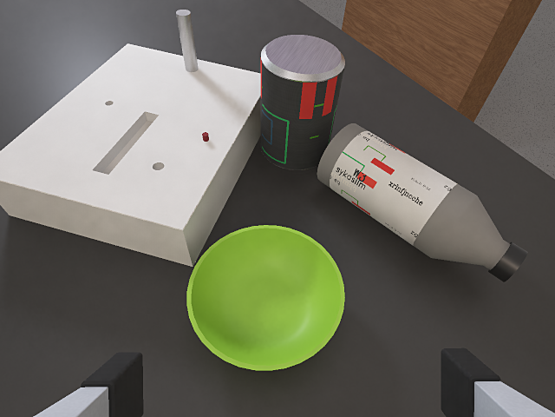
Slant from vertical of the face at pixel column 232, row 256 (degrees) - 38 degrees
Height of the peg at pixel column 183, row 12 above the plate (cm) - 5.8 cm
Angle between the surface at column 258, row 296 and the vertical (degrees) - 90 degrees
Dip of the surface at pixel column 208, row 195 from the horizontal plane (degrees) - 89 degrees
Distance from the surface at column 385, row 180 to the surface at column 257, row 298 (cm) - 14.1 cm
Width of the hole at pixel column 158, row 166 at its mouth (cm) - 0.9 cm
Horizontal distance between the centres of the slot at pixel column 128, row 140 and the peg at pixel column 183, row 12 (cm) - 12.3 cm
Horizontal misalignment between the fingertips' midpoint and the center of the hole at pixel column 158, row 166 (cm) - 21.4 cm
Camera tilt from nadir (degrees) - 39 degrees
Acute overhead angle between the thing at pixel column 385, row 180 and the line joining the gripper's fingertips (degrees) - 43 degrees
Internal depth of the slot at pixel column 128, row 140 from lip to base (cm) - 1.0 cm
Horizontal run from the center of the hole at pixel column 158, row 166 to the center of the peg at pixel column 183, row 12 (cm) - 14.7 cm
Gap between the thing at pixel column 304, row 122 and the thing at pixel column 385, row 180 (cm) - 1.9 cm
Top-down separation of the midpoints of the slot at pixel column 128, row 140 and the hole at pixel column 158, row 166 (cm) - 4.3 cm
